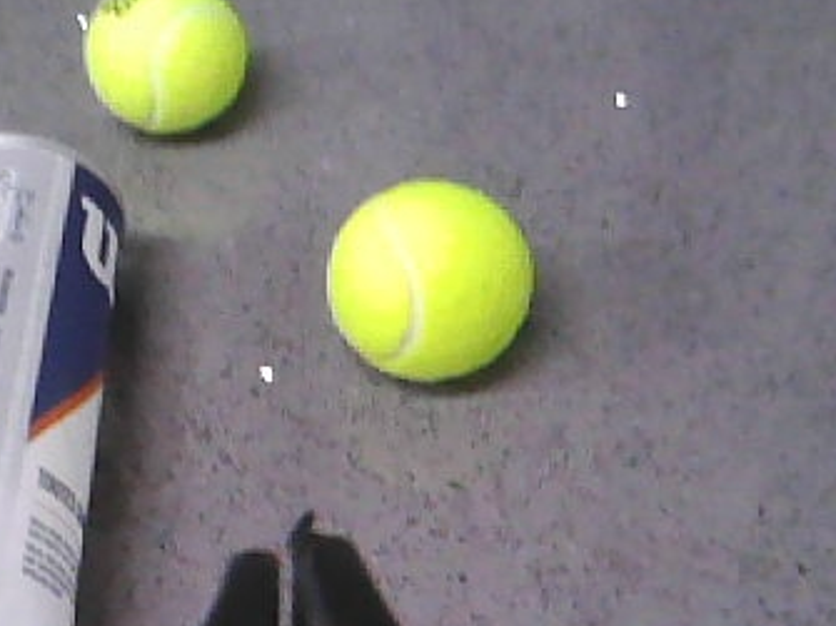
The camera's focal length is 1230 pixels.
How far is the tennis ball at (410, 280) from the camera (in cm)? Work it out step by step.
Physical size ≈ 6.6 cm
Edge pixels: (328, 280), (532, 280)
Size in the image = 532 − 328 = 204 px
Depth = focal length × physical size / size in the image = 1230 × 6.6 / 204 = 39.8 cm
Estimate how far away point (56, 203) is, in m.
0.406
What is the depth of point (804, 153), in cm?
48.4
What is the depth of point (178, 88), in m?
0.502
